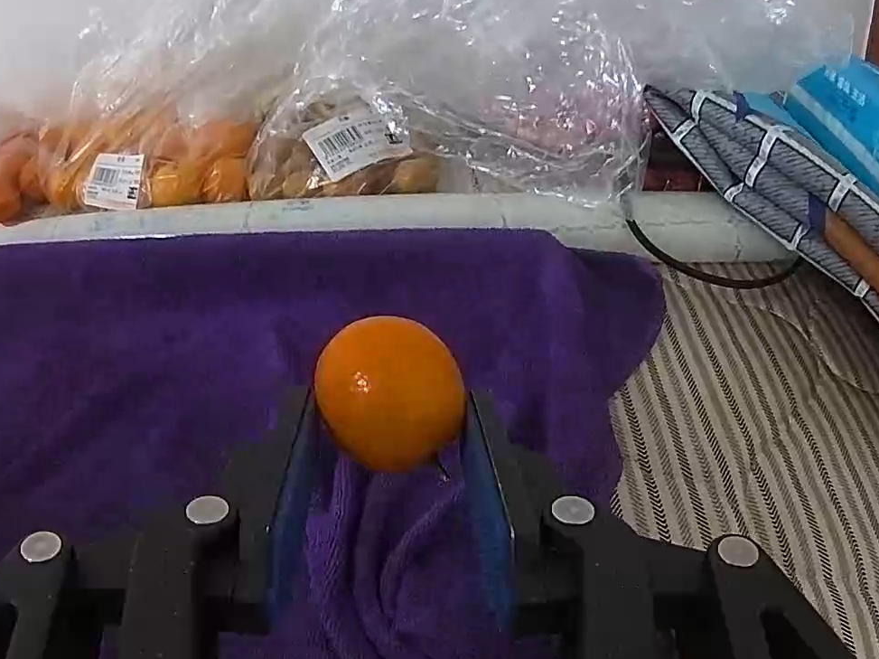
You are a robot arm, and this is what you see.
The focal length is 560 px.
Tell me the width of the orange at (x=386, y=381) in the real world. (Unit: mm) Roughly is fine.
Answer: I'd put it at 30 millimeters.
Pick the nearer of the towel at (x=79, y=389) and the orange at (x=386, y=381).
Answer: The orange is closer.
